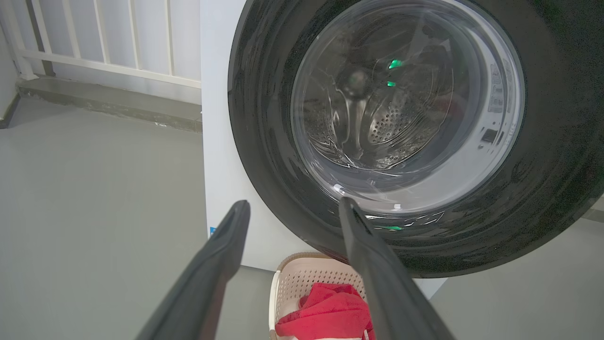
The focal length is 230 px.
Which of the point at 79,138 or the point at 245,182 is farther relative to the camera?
the point at 79,138

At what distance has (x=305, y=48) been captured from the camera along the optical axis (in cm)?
31.3

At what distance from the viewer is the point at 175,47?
0.941 meters

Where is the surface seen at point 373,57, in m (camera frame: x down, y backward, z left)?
(-0.155, -0.331, -0.105)

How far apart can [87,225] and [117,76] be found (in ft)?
2.815

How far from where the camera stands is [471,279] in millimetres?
634

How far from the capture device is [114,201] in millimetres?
596

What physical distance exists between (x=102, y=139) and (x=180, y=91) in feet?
1.301

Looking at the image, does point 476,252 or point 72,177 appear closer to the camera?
point 476,252

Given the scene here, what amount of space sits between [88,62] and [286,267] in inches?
47.75

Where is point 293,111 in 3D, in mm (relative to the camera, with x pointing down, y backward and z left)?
(-83, -362, 12)

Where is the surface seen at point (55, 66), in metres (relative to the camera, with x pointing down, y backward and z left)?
(-0.470, -1.032, 1.179)

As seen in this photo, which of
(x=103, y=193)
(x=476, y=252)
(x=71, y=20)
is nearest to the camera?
(x=476, y=252)

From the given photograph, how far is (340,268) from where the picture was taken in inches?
18.93

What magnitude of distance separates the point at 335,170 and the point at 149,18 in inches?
39.93

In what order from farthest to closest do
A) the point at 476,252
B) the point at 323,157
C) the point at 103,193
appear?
the point at 103,193 → the point at 323,157 → the point at 476,252

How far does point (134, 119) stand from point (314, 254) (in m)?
1.012

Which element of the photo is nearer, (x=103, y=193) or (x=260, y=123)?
(x=260, y=123)

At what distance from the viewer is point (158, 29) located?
91.0 cm

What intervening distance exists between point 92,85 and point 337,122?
4.311ft

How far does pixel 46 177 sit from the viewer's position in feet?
1.977

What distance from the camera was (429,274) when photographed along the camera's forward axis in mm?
324

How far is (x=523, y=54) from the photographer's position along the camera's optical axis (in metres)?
0.229
